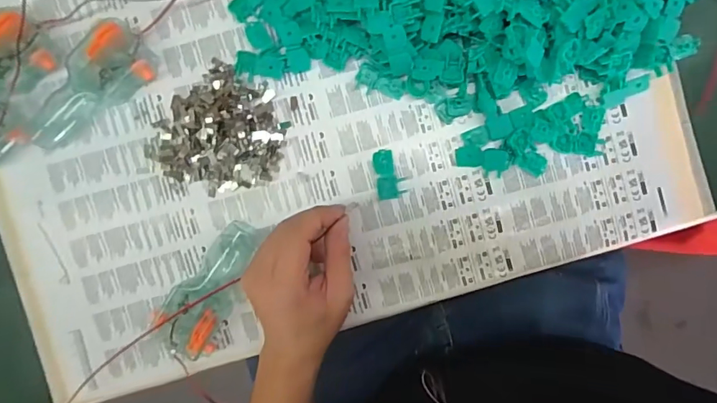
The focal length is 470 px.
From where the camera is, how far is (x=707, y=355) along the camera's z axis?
3.420 feet

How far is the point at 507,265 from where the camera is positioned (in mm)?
416

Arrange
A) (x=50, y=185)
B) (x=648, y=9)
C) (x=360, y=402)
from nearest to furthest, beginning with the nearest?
(x=648, y=9) → (x=50, y=185) → (x=360, y=402)

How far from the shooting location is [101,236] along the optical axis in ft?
1.46

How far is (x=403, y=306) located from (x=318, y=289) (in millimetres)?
93

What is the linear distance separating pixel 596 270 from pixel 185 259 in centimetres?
41.7

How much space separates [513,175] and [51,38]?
421 millimetres

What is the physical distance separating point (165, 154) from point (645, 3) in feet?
1.39

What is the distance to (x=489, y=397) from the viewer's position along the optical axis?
0.49 metres

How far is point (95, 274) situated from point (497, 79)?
1.276 feet

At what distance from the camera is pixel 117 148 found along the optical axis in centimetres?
43.5

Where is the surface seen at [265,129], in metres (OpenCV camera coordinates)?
(-0.080, -0.063, 0.417)

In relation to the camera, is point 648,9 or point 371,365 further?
point 371,365

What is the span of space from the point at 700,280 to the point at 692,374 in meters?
0.21

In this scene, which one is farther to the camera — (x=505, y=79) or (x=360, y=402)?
(x=360, y=402)

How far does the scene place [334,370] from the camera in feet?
1.62

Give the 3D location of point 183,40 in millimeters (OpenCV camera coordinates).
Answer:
(-153, -142, 424)

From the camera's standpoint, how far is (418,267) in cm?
42.3

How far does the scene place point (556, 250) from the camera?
0.41 meters

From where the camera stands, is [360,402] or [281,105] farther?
[360,402]

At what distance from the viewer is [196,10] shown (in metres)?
0.42

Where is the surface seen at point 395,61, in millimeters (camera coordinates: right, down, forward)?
(31, -114, 380)

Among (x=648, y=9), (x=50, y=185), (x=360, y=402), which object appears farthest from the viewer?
(x=360, y=402)
